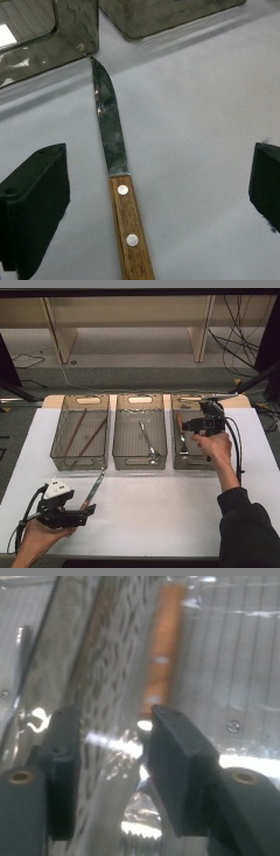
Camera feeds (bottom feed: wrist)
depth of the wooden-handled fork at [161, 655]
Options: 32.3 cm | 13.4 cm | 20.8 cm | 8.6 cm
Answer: 20.8 cm
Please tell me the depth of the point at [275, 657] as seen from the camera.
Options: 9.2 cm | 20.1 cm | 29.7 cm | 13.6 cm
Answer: 20.1 cm
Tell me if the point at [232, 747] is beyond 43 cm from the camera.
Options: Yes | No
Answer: No
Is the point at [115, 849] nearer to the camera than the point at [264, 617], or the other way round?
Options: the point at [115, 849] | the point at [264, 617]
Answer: the point at [115, 849]
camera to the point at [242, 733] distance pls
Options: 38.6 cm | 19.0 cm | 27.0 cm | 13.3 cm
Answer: 19.0 cm
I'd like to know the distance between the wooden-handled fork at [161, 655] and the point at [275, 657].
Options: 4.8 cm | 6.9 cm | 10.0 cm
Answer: 6.9 cm
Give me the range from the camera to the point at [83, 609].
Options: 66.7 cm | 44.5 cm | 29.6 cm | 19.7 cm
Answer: 19.7 cm
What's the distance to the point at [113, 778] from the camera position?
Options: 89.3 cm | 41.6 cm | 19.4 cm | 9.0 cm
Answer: 19.4 cm
